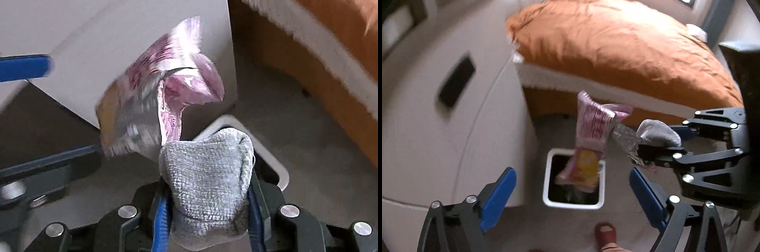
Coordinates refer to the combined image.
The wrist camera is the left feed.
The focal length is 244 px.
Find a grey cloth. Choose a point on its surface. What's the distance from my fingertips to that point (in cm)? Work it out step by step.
Where the fingertips would meet: at (210, 173), depth ~ 12.9 cm
Grey cloth: at (208, 188), depth ~ 8.7 cm
Forward = object depth - fingertip depth = 8.7 - 12.9 = -4.2 cm
Right of the fingertips ~ -0.1 cm
Down from the fingertips ~ -0.6 cm
Straight-line distance = sqrt(forward**2 + right**2 + down**2) = sqrt((-4.2)**2 + (-0.1)**2 + (-0.6)**2) = 4.2 cm
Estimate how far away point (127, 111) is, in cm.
12.2
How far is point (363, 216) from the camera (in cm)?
63.7
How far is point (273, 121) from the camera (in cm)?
82.3
